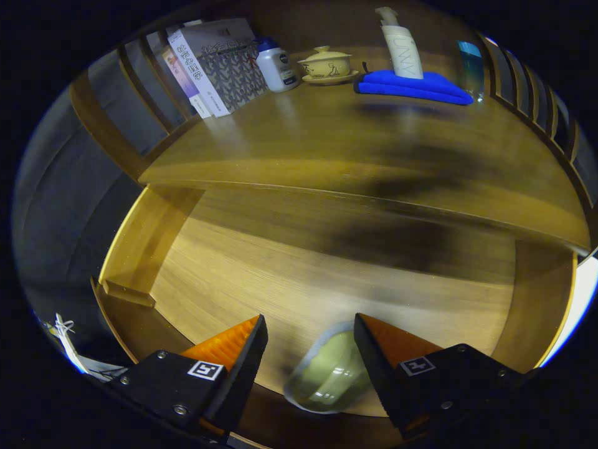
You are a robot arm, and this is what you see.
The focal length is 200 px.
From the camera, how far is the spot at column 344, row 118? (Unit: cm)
That's 16.1 centimetres.
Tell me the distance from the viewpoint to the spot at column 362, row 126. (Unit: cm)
Close to 14.6 centimetres.
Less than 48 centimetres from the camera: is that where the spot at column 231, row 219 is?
yes
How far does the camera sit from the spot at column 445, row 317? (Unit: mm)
140 millimetres from the camera.
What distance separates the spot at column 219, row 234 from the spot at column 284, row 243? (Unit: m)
roughly 0.106 metres
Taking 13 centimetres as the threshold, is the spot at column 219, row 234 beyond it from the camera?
yes
